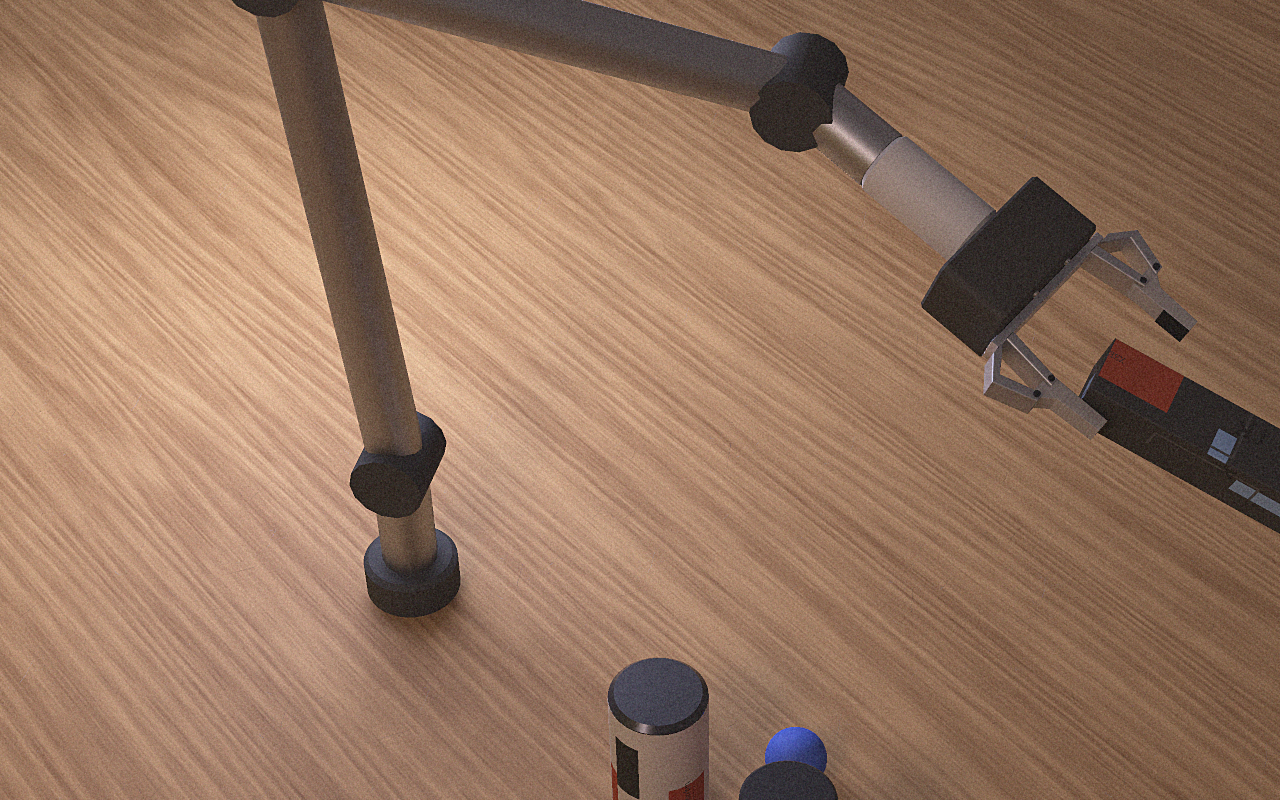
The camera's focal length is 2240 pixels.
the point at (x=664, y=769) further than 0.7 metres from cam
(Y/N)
Y.
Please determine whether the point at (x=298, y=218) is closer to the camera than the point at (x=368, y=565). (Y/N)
N.
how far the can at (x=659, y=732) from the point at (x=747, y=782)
Approx. 0.09 metres.
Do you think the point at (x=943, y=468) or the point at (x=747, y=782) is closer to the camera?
The point at (x=747, y=782).
